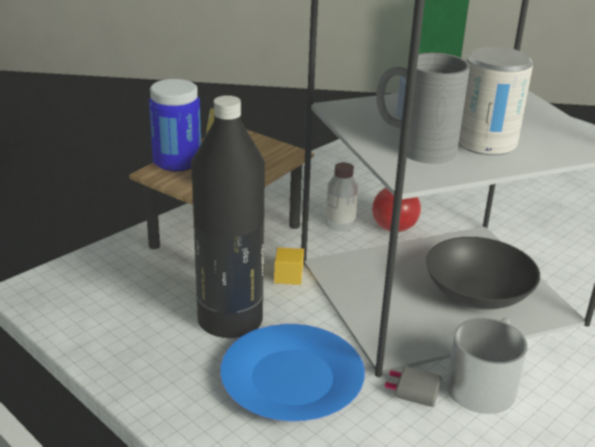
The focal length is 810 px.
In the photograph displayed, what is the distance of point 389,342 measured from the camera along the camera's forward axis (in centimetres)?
104.5

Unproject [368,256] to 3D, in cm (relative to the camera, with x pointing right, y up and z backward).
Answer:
(10.7, -4.9, -121.4)

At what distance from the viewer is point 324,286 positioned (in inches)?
45.08

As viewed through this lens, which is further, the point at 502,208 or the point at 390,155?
the point at 502,208

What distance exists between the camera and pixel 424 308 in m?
1.108

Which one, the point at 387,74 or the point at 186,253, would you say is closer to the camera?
the point at 387,74

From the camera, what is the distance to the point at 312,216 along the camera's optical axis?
1321mm

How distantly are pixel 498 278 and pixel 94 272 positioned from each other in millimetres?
582

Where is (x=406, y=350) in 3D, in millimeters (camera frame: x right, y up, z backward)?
(139, -162, -1031)

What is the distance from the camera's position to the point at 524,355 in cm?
92.4

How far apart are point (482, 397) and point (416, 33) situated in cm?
42.7

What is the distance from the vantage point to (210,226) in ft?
3.174

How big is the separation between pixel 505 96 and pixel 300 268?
38.3cm

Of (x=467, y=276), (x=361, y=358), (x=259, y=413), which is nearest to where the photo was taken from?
(x=259, y=413)

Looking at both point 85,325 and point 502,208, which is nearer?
point 85,325

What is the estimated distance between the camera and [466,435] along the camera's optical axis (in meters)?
0.918

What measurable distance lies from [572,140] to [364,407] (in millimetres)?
414

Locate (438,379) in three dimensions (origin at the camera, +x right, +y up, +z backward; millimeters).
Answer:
(168, -185, -965)

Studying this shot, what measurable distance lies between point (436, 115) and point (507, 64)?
0.098 meters

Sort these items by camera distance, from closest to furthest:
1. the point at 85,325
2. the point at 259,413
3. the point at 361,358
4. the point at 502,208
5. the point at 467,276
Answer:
the point at 259,413
the point at 361,358
the point at 85,325
the point at 467,276
the point at 502,208

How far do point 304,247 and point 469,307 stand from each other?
0.250 meters

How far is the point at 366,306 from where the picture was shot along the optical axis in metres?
1.107

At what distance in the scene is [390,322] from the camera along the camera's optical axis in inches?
42.49
